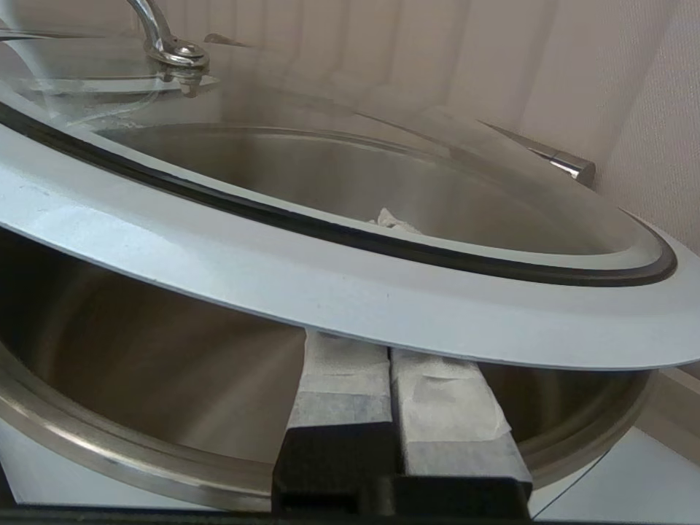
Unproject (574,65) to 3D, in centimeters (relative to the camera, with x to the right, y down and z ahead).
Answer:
(16.1, -14.1, 33.9)

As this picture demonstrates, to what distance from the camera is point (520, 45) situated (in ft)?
1.197

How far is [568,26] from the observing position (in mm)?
336

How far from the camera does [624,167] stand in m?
0.325

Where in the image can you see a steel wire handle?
(163, 43)

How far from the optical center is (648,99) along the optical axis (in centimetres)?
30.7

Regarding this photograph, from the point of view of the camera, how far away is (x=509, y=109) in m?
0.381

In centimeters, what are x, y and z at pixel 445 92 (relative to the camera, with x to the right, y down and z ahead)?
(8.6, -15.2, 42.2)

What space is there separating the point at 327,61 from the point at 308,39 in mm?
40

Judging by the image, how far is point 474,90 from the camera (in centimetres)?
40.2

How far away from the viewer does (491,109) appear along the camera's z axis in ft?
1.286

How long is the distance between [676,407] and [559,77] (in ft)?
0.812

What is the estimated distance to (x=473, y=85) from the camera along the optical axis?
1.315 ft

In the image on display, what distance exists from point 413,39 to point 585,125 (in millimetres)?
184

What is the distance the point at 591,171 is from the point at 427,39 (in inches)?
7.60
